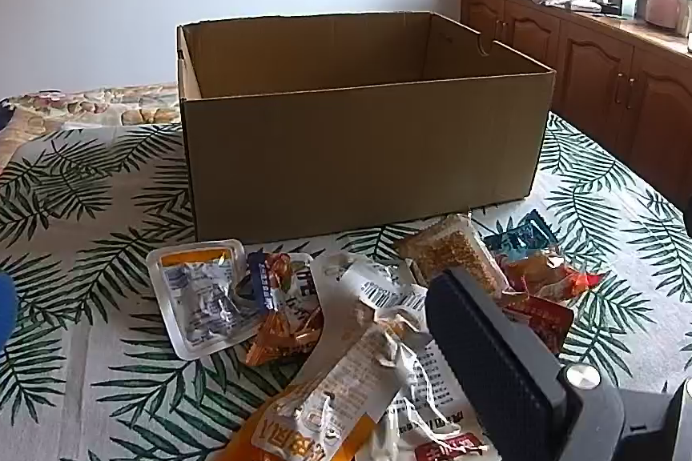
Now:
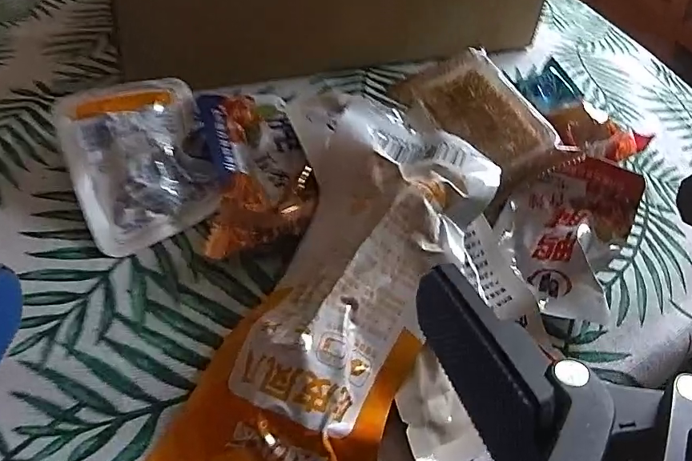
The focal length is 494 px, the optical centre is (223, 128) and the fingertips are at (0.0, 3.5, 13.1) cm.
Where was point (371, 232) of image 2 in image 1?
[347, 353]
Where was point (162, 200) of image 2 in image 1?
[220, 325]
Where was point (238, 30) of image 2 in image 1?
[282, 202]
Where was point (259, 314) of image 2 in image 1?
[274, 400]
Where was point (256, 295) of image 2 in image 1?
[276, 389]
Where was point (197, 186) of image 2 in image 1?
[244, 317]
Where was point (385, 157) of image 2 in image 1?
[367, 304]
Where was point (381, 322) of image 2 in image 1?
[350, 408]
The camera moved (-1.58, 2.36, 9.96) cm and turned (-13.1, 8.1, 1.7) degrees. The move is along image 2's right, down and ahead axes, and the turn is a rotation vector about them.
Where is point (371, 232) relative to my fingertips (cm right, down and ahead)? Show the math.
In image 1: (347, 353)
Lens distortion: too large to triangulate
Depth by eye: about 14.9 cm
Right of the camera: about 4.7 cm
Down from the camera: about 3.3 cm
From the fingertips = (right, down, depth) - fingertips = (4.7, 3.3, 14.9) - (0.0, 3.5, 13.1) = (4.7, -0.2, 1.8) cm
Would closing now pinch that exact spot? no
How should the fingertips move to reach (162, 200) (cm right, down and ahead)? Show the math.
In image 1: (220, 325)
Lens distortion: small
With the camera's turn undone = (220, 325) rotated by (13.1, -8.1, -1.7) degrees = (156, 205)
Parallax in x = 156 - 162 = -6 px, too small to triangulate
Depth by eye: about 19.8 cm
Right of the camera = (x - centre x) * depth / focal length = (162 - 223) * 19.8 / 494 = -2.4 cm
Down from the camera = (y - centre y) * depth / focal length = (200 - 128) * 19.8 / 494 = 2.9 cm
From the fingertips = (right, down, depth) - fingertips = (-2.4, 2.9, 19.8) - (0.0, 3.5, 13.1) = (-2.4, -0.6, 6.7) cm
Would closing now pinch that exact spot? no
